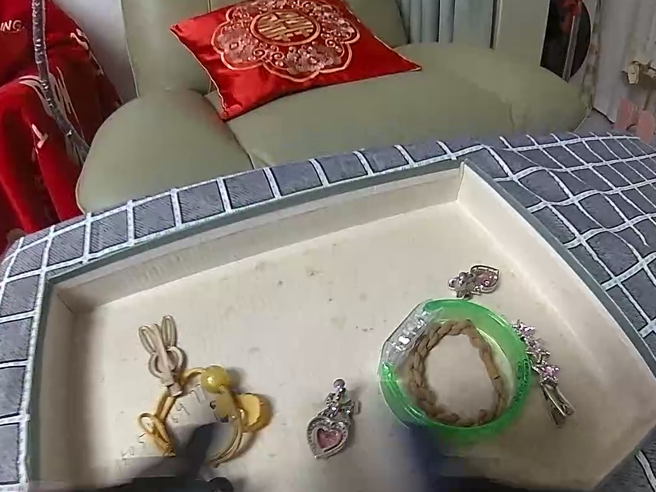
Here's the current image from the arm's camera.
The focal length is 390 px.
Prompt: To put a marker next to the silver hairpin on the side farthest from the heart pendant, should it go on the right or left of the silver hairpin in the photo? Answer in JSON.
Response: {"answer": "right"}

Prompt: Starting above the heart pendant, does the gripper need to move left in the image to reach the beige clip? Answer in JSON.
Response: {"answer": "yes"}

Prompt: If the beige clip stays put and the silver hairpin is nudged sideways toward it, is the silver hairpin nudged left or right? Answer in JSON.
Response: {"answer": "left"}

Prompt: If a crop mistakenly cut the part of the cream tray near (548, 266) out of the photo, which half was removed, left or right? Answer in JSON.
Response: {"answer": "right"}

